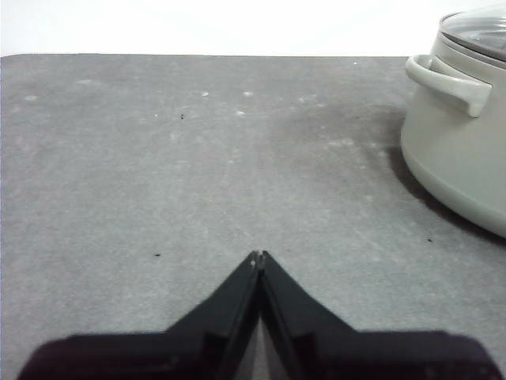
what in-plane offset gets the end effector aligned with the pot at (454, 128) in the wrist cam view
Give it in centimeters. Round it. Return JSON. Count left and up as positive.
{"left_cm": -15, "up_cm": 2}

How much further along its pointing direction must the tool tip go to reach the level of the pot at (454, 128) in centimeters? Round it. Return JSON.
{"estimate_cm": 16}

